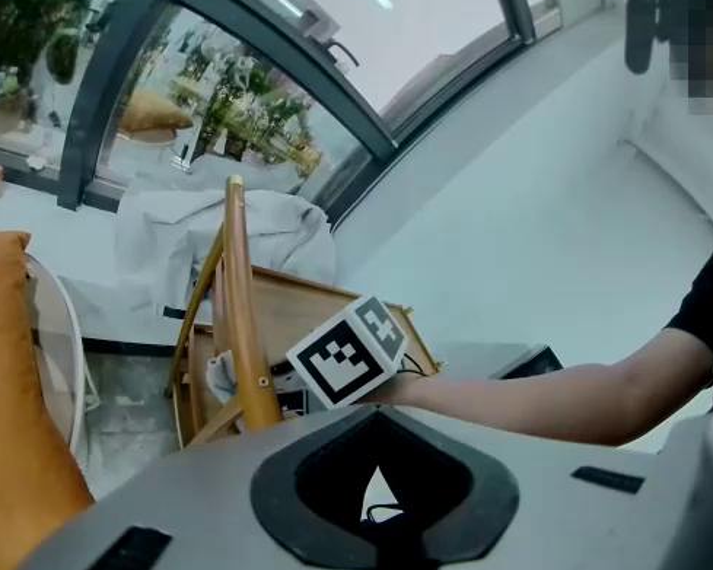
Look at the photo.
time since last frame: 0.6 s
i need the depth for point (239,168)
80.5 cm
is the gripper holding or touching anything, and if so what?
it's hard to tell for sure, but nothing is clearly held in the gripper at the bottom of the view.
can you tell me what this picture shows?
a tilted wide-angle view of a bright room with a wooden-framed piece of furniture, a person's arm behind a cube with black and white markers, an orange cushion, and plants outside the window.
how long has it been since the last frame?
it's been 0.6 s since the last frame.
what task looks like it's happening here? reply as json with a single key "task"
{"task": "a person is reaching toward or handling a wooden piece of furniture near a window"}
